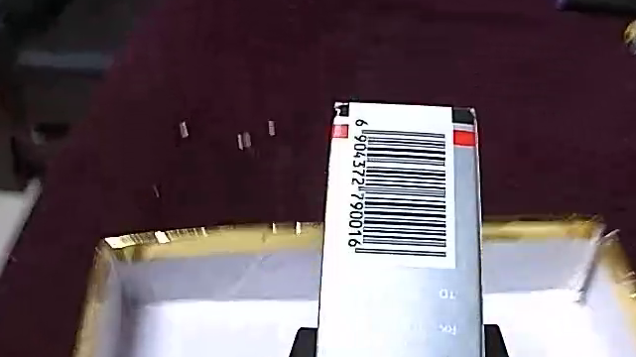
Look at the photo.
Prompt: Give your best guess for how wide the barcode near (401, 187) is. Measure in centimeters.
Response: 1.6 cm

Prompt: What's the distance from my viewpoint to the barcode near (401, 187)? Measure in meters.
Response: 0.103 m

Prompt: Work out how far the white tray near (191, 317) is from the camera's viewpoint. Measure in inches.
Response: 9.9 in

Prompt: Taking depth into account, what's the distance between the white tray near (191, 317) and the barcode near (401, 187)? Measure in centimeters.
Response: 18.1 cm

